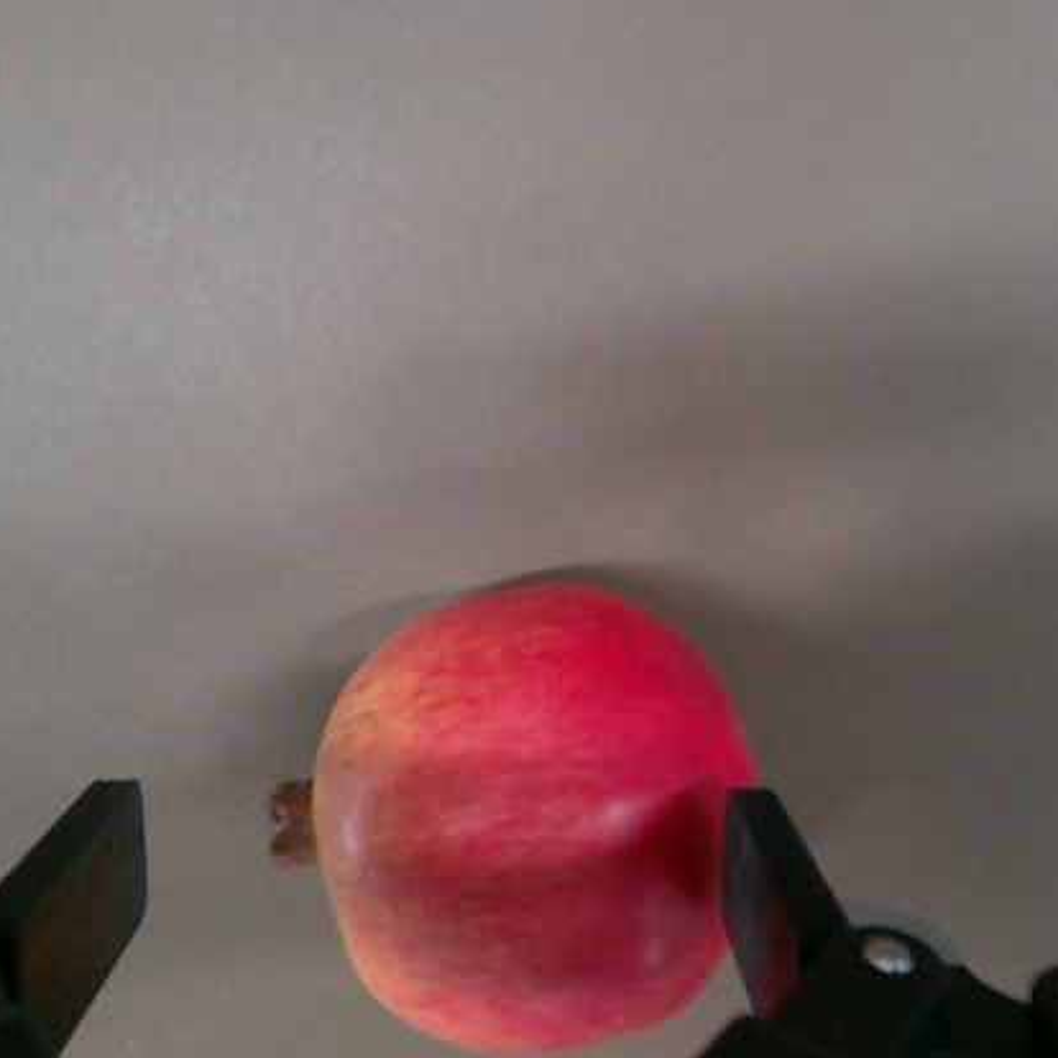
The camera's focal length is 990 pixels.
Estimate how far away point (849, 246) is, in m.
0.192
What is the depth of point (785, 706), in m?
0.204
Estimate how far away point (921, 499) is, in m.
0.197
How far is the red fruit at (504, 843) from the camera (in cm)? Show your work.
Actual size ≈ 7.5 cm
Opposite edges: (348, 949), (723, 696)
Size in the image = √((723 - 348)² + (949 - 696)²) = 452 px
Distance from the camera = focal length × actual size / size in the image = 990 × 7.5 / 452 = 16.4 cm
